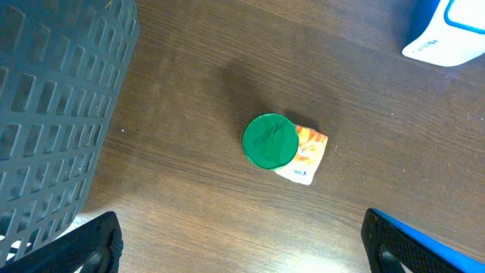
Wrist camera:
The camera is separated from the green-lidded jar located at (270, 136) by 28.6 centimetres.
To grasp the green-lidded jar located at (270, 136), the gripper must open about 6.5 centimetres.
